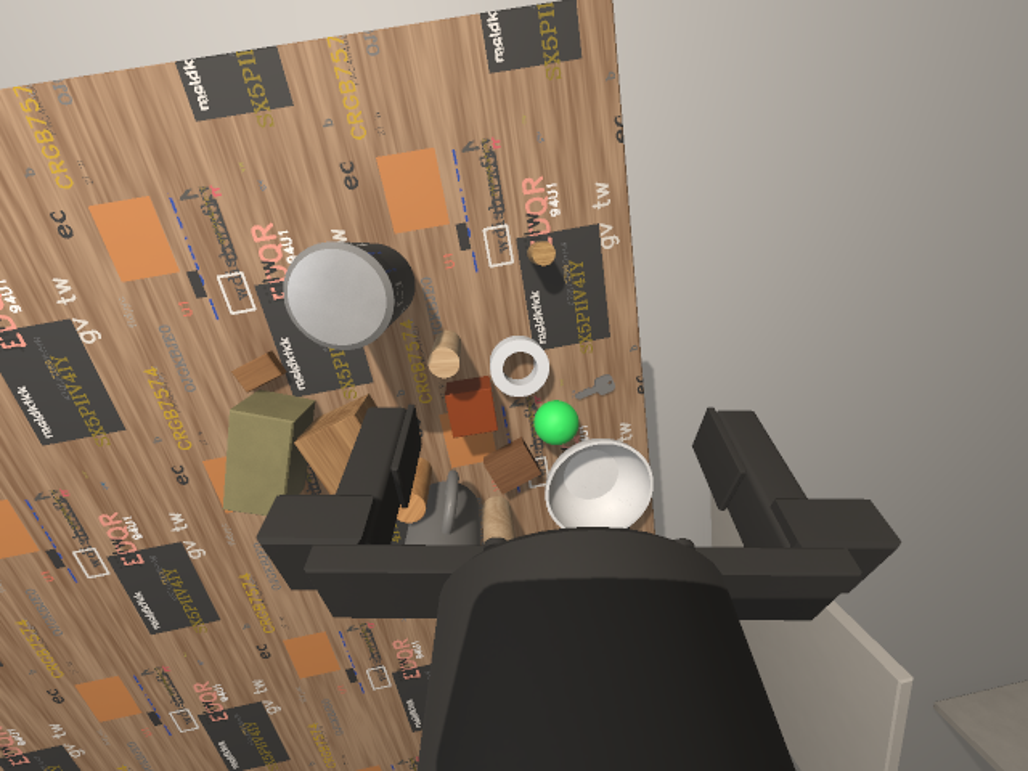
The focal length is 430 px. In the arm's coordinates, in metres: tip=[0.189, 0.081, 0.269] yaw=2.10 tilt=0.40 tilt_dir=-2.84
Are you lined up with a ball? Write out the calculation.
Ball: at (556, 423)
Spot straight below the gripper: (498, 306)
Error right in the image ~ 0.049 m
Error up in the image ~ -0.100 m
Image right, in the arm's axes = (cos(yaw), sin(yaw)) = (cos(2.10), sin(2.10)) = (-0.505, 0.863)
Image up, in the arm's axes = (-sin(yaw), cos(yaw)) = (-0.863, -0.505)
Move = error right * image right + error up * image up = 0.049 * (-0.505, 0.863) + (-0.100) * (-0.863, -0.505) = (0.062, 0.093) m
Goal = tip + move = (0.189, 0.081) + (0.062, 0.093) = (0.251, 0.174) m
Length of the move = sqrt(0.062**2 + 0.093**2) = 0.112 m
Lined up (within 0.02 m)? 0.112 >= 0.02, so no
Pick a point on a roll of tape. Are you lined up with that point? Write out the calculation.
Roll of tape: at (527, 381)
Spot straight below the gripper: (498, 306)
Error right in the image ~ 0.026 m
Error up in the image ~ -0.068 m
Image right, in the arm's axes = (cos(yaw), sin(yaw)) = (cos(2.10), sin(2.10)) = (-0.505, 0.863)
Image up, in the arm's axes = (-sin(yaw), cos(yaw)) = (-0.863, -0.505)
Move = error right * image right + error up * image up = 0.026 * (-0.505, 0.863) + (-0.068) * (-0.863, -0.505) = (0.046, 0.057) m
Goal = tip + move = (0.189, 0.081) + (0.046, 0.057) = (0.235, 0.138) m
Length of the move = sqrt(0.046**2 + 0.057**2) = 0.073 m
Lined up (within 0.02 m)? 0.073 >= 0.02, so no
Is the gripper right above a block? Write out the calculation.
Block: at (471, 407)
Spot straight below the gripper: (498, 306)
Error right in the image ~ -0.027 m
Error up in the image ~ -0.083 m
Image right, in the arm's axes = (cos(yaw), sin(yaw)) = (cos(2.10), sin(2.10)) = (-0.505, 0.863)
Image up, in the arm's axes = (-sin(yaw), cos(yaw)) = (-0.863, -0.505)
Move = error right * image right + error up * image up = -0.027 * (-0.505, 0.863) + (-0.083) * (-0.863, -0.505) = (0.085, 0.019) m
Goal = tip + move = (0.189, 0.081) + (0.085, 0.019) = (0.274, 0.100) m
Length of the move = sqrt(0.085**2 + 0.019**2) = 0.087 m
Lined up (within 0.02 m)? 0.087 >= 0.02, so no
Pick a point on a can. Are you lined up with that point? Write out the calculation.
Can: at (347, 293)
Spot straight below the gripper: (498, 306)
Error right in the image ~ -0.100 m
Error up in the image ~ 0.024 m
Image right, in the arm's axes = (cos(yaw), sin(yaw)) = (cos(2.10), sin(2.10)) = (-0.505, 0.863)
Image up, in the arm's axes = (-sin(yaw), cos(yaw)) = (-0.863, -0.505)
Move = error right * image right + error up * image up = -0.100 * (-0.505, 0.863) + 0.024 * (-0.863, -0.505) = (0.030, -0.098) m
Goal = tip + move = (0.189, 0.081) + (0.030, -0.098) = (0.219, -0.017) m
Length of the move = sqrt(0.030**2 + (-0.098)**2) = 0.102 m
Lined up (within 0.02 m)? 0.102 >= 0.02, so no
